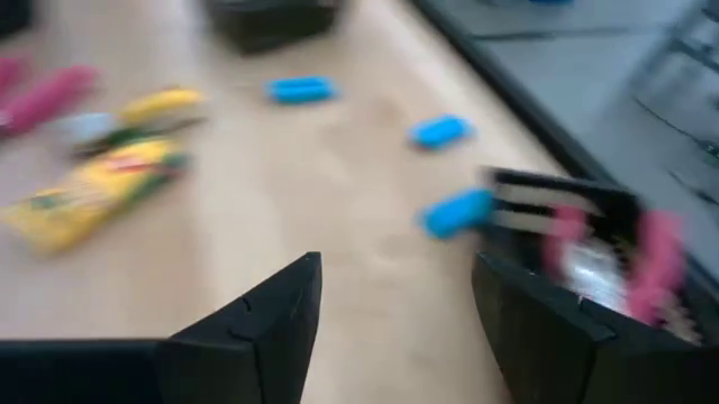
On which side of the blue eraser at (463, 211), left or right as the camera sees it, should a brace go so it doesn't tip when the gripper pulls it sideways?
left
Measuring the blue eraser at (463, 211)'s sideways offset from the gripper along the camera's right-to-left axis, is it negative or positive?
negative
For someone facing the lens head-on, which arm, right or left, would have to reach across their body to touch the yellow-and-green crayon box at (56, 218)?
left
Where should a highlight box go to cover the yellow-and-green crayon box at (56, 218), left or right?
left
